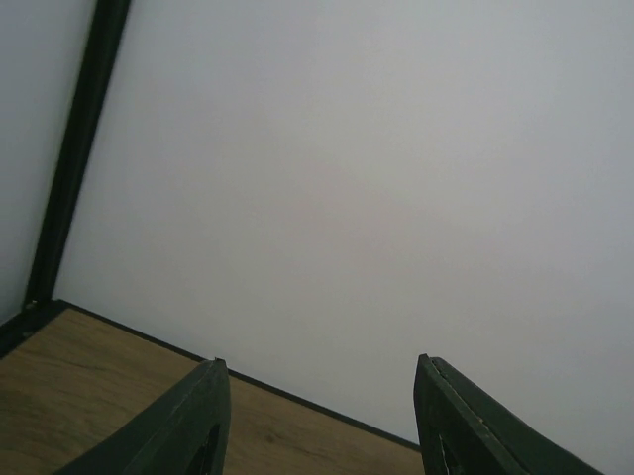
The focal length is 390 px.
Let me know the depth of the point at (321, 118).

around 54.9 cm

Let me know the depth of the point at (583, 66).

around 52.2 cm

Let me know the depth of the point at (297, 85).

around 53.5 cm

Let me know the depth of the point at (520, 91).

around 53.3 cm

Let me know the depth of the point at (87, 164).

around 57.5 cm

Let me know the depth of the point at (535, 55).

around 51.9 cm

